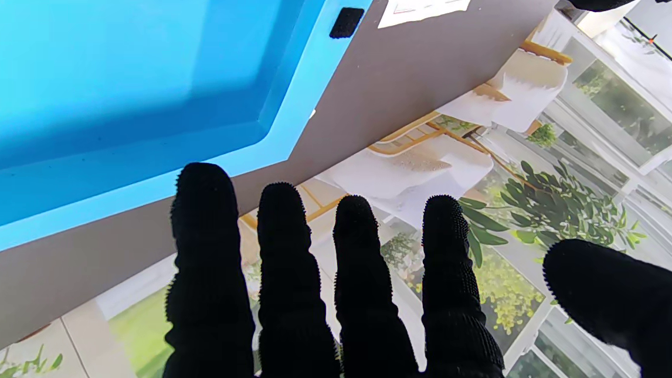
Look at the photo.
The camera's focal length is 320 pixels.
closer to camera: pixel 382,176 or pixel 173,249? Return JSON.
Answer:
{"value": "pixel 173,249"}
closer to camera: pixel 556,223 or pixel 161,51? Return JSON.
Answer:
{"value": "pixel 161,51"}
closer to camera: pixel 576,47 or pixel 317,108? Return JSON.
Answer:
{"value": "pixel 317,108"}
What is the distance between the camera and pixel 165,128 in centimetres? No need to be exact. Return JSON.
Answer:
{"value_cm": 26}
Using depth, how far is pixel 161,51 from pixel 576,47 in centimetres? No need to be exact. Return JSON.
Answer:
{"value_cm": 98}
